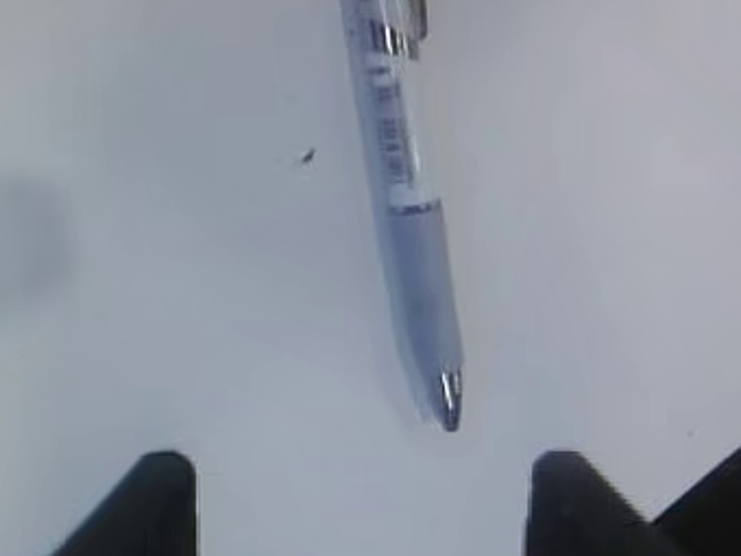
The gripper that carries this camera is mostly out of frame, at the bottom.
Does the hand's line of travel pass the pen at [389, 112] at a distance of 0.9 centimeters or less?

no

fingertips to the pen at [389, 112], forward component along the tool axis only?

0.119 meters

